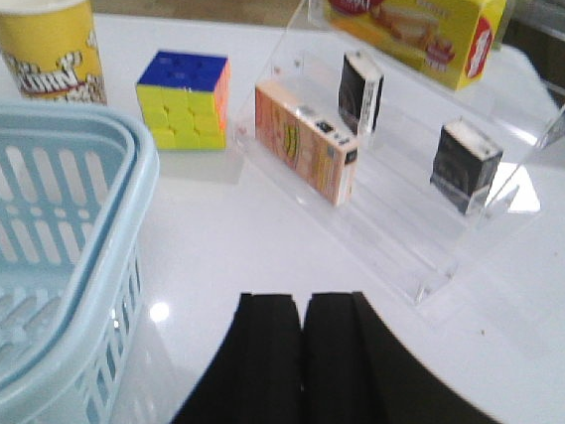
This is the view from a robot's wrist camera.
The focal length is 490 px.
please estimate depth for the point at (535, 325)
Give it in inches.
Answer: 17.8 in
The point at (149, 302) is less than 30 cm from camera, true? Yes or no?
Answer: no
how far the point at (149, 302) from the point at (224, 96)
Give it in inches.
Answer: 10.8 in
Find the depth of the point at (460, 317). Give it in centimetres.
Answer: 45.5 cm
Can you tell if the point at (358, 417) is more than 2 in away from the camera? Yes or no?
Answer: yes
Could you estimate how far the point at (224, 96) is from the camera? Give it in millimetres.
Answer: 603 mm
